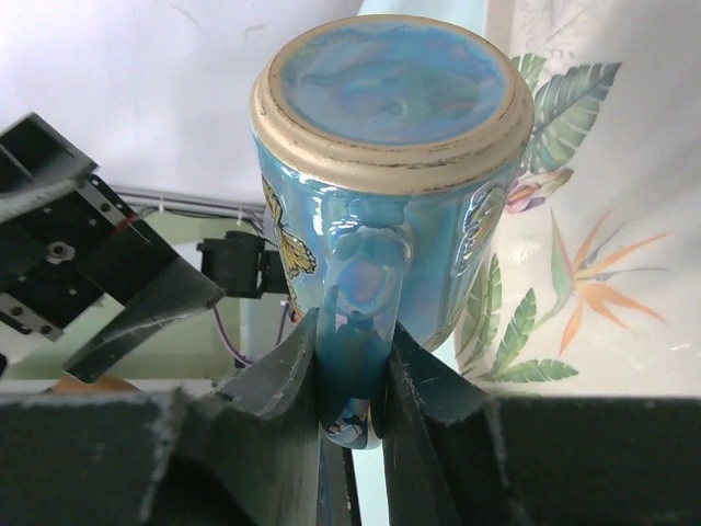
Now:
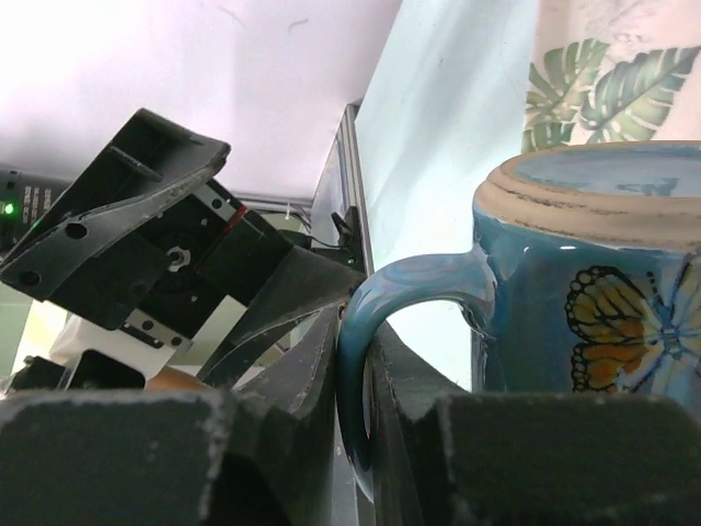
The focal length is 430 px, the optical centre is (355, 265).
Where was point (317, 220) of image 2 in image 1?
[268, 227]
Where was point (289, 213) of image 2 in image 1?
[241, 218]
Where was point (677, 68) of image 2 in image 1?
[602, 81]
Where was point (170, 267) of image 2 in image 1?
moved
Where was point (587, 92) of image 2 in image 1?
hidden
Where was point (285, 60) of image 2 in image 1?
[241, 65]
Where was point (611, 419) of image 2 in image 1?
on the gripper
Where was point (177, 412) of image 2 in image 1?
on the gripper
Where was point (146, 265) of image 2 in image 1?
moved
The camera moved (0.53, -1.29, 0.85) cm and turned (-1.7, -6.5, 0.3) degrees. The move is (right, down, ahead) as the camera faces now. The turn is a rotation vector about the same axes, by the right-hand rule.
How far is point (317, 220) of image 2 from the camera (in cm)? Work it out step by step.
In image 1: (268, 227)
Lens distortion: small
Without the rotation = (268, 227) rotated by (1.7, 6.5, -0.3) degrees = (317, 215)
Parallax in y = 215 - 220 = -5 px, too small to triangulate
Depth ≈ 90.8 cm
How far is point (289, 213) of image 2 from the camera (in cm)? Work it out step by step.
In image 1: (241, 218)
Lens distortion: small
Without the rotation = (241, 218) rotated by (1.7, 6.5, -0.3) degrees = (291, 207)
Parallax in y = 207 - 213 = -6 px, too small to triangulate
Depth ≈ 95.0 cm
